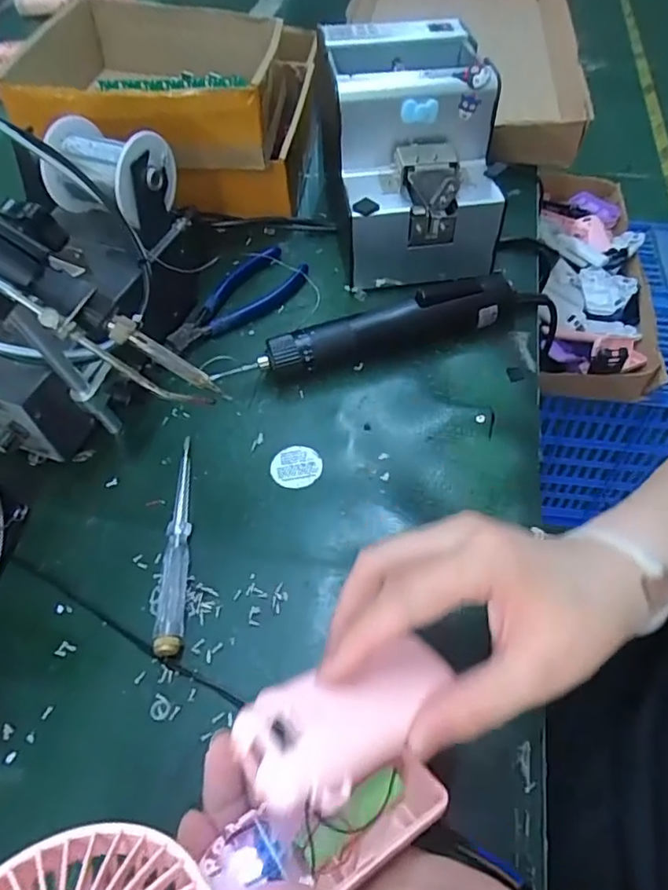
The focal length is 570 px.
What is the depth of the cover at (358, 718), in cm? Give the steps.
Edge pixels: (254, 802), (430, 646)
Actual size parallel to the image plane ≈ 9.5 cm
Apparent size = √((430 - 254)² + (802 - 646)²) = 235 px
Distance = focal length × actual size / apparent size = 570 × 9.5 / 235 = 23.0 cm
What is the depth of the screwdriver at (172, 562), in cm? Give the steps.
Edge pixels: (186, 438), (166, 660)
Actual size parallel to the image plane ≈ 13.6 cm
Apparent size = √((186 - 166)² + (660 - 438)²) = 223 px
Distance = focal length × actual size / apparent size = 570 × 13.6 / 223 = 34.8 cm
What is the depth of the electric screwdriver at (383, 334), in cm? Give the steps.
Edge pixels: (212, 378), (515, 292)
Actual size parallel to the image plane ≈ 24.2 cm
Apparent size = √((515 - 212)² + (378 - 292)²) = 315 px
Distance = focal length × actual size / apparent size = 570 × 24.2 / 315 = 43.8 cm
